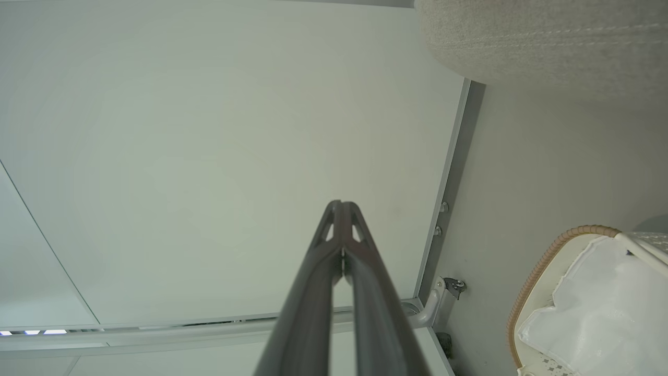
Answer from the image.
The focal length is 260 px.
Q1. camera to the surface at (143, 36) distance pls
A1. about 0.529 m

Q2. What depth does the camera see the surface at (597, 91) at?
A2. about 0.171 m

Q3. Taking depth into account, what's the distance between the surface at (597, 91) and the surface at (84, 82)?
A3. about 0.865 m

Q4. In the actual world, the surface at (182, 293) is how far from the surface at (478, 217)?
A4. about 1.031 m

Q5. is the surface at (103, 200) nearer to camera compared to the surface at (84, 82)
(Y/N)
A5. N

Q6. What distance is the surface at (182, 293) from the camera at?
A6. about 0.897 m

